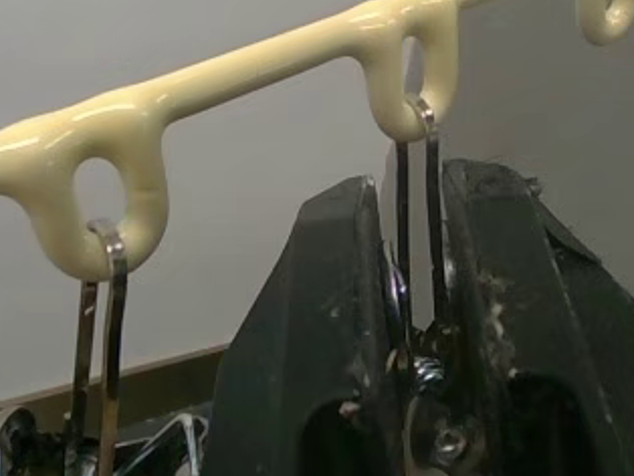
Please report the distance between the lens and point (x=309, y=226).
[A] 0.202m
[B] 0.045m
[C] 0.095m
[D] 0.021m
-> C
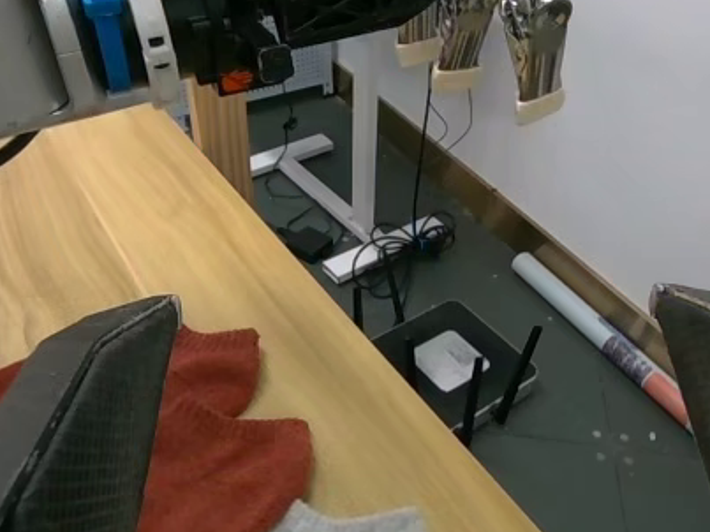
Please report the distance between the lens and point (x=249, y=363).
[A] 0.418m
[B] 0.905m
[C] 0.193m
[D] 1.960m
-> A
